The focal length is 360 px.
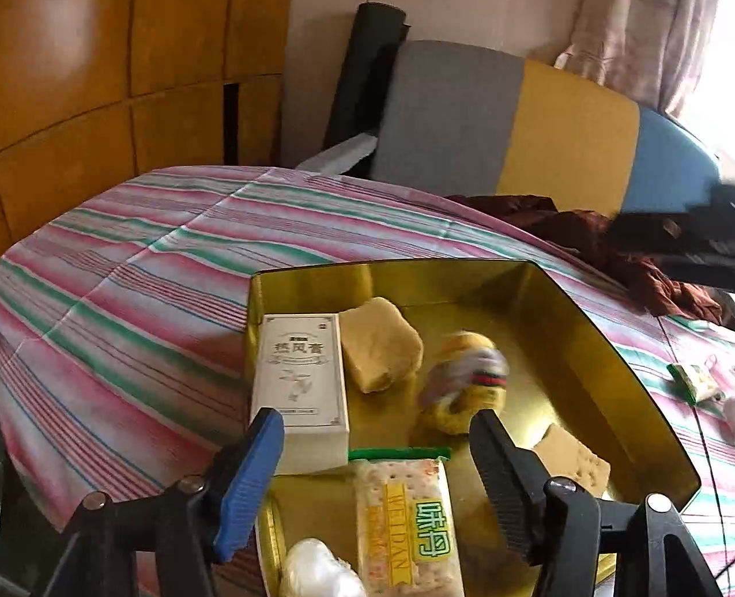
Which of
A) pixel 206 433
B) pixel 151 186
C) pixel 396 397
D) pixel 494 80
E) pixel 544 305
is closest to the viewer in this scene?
pixel 206 433

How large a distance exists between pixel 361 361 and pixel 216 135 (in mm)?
1042

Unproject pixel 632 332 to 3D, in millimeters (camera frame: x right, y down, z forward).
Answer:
(329, 37, 350)

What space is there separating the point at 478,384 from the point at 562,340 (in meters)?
0.154

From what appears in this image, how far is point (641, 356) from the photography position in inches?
12.46

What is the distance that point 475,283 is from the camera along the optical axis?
0.336 meters

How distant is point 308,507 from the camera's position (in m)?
0.177

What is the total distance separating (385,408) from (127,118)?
870 millimetres

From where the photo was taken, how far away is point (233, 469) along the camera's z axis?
8.3 cm

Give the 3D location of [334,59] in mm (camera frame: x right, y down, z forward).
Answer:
(-130, -926, 1134)

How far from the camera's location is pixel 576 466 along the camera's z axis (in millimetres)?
170

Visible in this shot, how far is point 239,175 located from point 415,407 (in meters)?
0.536

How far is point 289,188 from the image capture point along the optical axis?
0.556 meters

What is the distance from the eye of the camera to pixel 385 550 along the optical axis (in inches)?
5.59

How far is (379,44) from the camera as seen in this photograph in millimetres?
931

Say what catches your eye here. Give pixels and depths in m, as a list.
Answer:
- white box (302, 378): 0.192 m
- yellow sponge (377, 343): 0.247 m
- green-edged cracker packet (412, 534): 0.148 m
- chair (516, 130): 0.853 m
- striped tablecloth (147, 286): 0.327 m
- tan cracker (573, 458): 0.174 m

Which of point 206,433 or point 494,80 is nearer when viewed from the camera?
point 206,433
